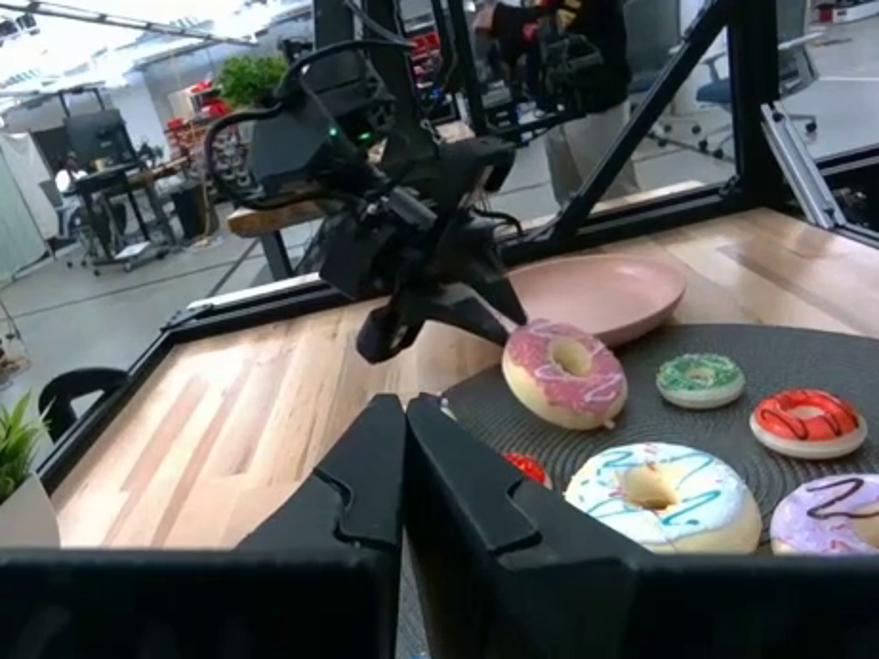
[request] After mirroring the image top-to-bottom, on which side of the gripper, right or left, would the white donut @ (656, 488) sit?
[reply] right
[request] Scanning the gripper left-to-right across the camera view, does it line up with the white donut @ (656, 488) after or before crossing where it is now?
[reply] after
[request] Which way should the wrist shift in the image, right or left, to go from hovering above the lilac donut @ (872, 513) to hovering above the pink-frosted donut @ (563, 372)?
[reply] left
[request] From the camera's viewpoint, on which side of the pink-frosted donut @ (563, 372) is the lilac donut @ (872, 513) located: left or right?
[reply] right
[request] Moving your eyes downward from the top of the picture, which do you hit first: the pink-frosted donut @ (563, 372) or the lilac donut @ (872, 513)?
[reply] the pink-frosted donut
